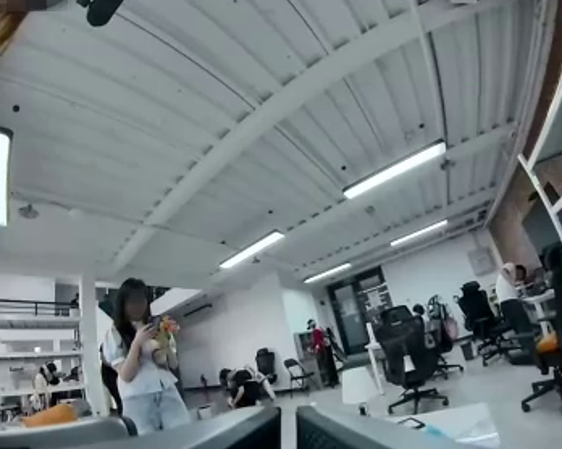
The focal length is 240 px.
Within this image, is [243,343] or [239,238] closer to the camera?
[239,238]

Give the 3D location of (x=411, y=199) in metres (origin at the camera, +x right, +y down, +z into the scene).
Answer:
(2.385, -0.540, 4.268)

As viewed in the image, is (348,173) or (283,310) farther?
(283,310)

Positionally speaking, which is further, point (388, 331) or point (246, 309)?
point (246, 309)

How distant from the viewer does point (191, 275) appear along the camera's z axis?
490.3 centimetres

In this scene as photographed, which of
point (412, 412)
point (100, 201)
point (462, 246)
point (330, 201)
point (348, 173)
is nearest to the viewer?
point (412, 412)

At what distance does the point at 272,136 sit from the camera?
8.157ft

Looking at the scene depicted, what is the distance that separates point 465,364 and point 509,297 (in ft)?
4.573

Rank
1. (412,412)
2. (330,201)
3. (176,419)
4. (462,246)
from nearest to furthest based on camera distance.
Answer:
1. (176,419)
2. (412,412)
3. (330,201)
4. (462,246)

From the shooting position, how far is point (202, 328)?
5.347 metres

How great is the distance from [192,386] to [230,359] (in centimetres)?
133.4

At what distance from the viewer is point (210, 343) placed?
512.7cm

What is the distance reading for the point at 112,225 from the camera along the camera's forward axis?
294.8cm

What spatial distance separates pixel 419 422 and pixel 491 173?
15.696 ft

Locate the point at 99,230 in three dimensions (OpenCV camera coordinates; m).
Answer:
(-2.482, -0.035, 2.933)

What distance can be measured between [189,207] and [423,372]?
10.936ft

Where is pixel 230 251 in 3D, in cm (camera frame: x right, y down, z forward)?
(-94.8, 47.7, 446.3)

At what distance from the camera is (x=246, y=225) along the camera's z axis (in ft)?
12.596

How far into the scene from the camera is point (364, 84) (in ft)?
6.990

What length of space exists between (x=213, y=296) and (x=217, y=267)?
1090 millimetres

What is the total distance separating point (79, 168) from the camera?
2.075 meters

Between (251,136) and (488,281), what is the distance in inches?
219.31

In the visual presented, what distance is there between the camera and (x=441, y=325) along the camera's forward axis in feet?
9.711
